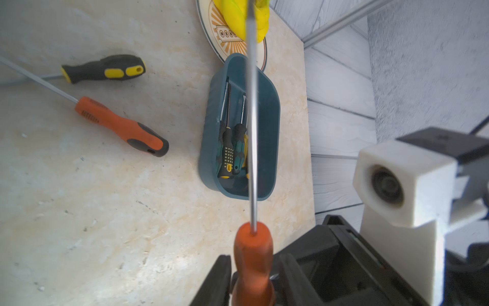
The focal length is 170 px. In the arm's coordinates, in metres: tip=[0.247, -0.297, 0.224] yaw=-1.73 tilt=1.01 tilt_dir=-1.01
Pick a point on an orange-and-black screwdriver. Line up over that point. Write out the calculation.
Orange-and-black screwdriver: pixel (122, 127)
Going straight down, the gripper lands at: (130, 215)
Offset right in the picture ≈ -0.024 m
Offset up in the picture ≈ 0.103 m
Picture right, in the arm's axes = (cos(yaw), sin(yaw)) = (cos(-1.73), sin(-1.73)) = (-0.159, -0.987)
Picture up, in the arm's axes = (-sin(yaw), cos(yaw)) = (0.987, -0.159)
Move = offset right · picture right + offset up · picture up = -0.024 · (-0.159, -0.987) + 0.103 · (0.987, -0.159) = (0.105, 0.007) m
New position = tip + move = (0.247, -0.297) + (0.105, 0.007) = (0.352, -0.290) m
Distance to move = √(0.105² + 0.007²) = 0.105 m
Lined up to begin with (within 0.02 m)? 0.105 ≥ 0.02, so no
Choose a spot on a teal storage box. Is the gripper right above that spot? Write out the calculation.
Teal storage box: pixel (275, 105)
Going straight down, the gripper lands at: (130, 215)
Offset right in the picture ≈ 0.250 m
Offset up in the picture ≈ 0.205 m
Picture right, in the arm's axes = (cos(yaw), sin(yaw)) = (cos(-1.73), sin(-1.73)) = (-0.159, -0.987)
Picture up, in the arm's axes = (-sin(yaw), cos(yaw)) = (0.987, -0.159)
Move = offset right · picture right + offset up · picture up = 0.250 · (-0.159, -0.987) + 0.205 · (0.987, -0.159) = (0.163, -0.279) m
New position = tip + move = (0.247, -0.297) + (0.163, -0.279) = (0.410, -0.576) m
Distance to move = √(0.163² + (-0.279)²) = 0.323 m
Lined up (within 0.02 m)? 0.323 ≥ 0.02, so no
